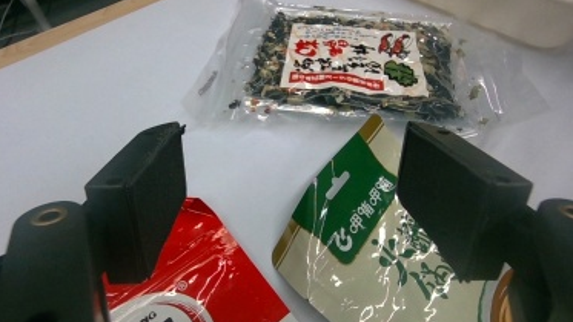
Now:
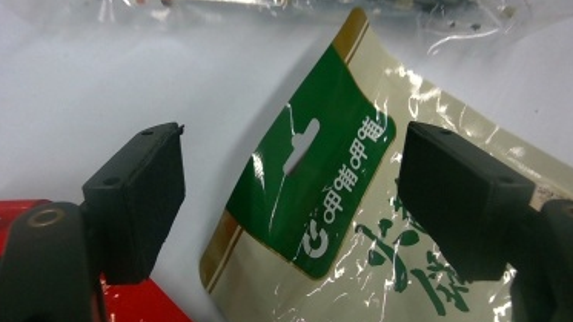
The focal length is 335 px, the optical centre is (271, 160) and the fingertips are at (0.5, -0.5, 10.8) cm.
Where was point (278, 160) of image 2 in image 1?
[323, 189]
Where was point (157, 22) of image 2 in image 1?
[260, 121]
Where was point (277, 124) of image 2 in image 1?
[324, 169]
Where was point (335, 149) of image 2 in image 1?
[359, 191]
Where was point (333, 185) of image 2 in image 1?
[357, 210]
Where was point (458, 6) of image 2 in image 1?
[447, 117]
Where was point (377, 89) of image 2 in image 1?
[390, 162]
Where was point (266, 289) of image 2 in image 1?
[311, 262]
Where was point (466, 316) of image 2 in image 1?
[446, 302]
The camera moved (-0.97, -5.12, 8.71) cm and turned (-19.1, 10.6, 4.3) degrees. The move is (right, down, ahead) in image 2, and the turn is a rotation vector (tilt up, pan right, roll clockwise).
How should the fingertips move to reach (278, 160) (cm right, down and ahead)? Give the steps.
In image 1: (323, 189)
Lens distortion: small
With the camera's turn undone = (323, 189) rotated by (19.1, -10.6, -4.3) degrees = (258, 74)
Parallax in y = 74 - 160 = -86 px
Pixels from centre = 74 - 160 = -86 px
Depth = (focal length × move down - pixels from centre × move ahead) / parallax = (335 × (-5.12) - (-86) × 8.71) / (-86) = (-1715.2 - (-749.06)) / (-86) = -966.14 / (-86) = 11.2 cm
Right of the camera = (x - centre x) × depth / focal length = (278 - 271) × 11.2 / 335 = 0.2 cm
Down from the camera = (y - centre y) × depth / focal length = (160 - 160) × 11.2 / 335 = 0.0 cm
From the fingertips = (right, down, depth) - fingertips = (0.2, 0.0, 11.2) - (0.5, -0.5, 10.8) = (-0.3, 0.5, 0.4) cm
Between the fingers? yes
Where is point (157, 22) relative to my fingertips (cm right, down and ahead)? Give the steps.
In image 1: (260, 121)
Lens distortion: small
With the camera's turn undone = (260, 121) rotated by (19.1, -10.6, -4.3) degrees = (184, -1)
Parallax in x = 184 - 157 = 27 px
Pixels from centre = 184 - 271 = -87 px
Depth = (focal length × move right - pixels from centre × move ahead) / parallax = (335 × (-0.97) - (-87) × 8.71) / 27 = (-324.95 - (-757.77)) / 27 = 432.82 / 27 = 16.0 cm
Right of the camera = (x - centre x) × depth / focal length = (157 - 271) × 16.0 / 335 = -5.4 cm
Down from the camera = (y - centre y) × depth / focal length = (22 - 160) × 16.0 / 335 = -6.6 cm
From the fingertips = (right, down, depth) - fingertips = (-5.4, -6.6, 16.0) - (0.5, -0.5, 10.8) = (-5.9, -6.1, 5.2) cm
Between the fingers? no
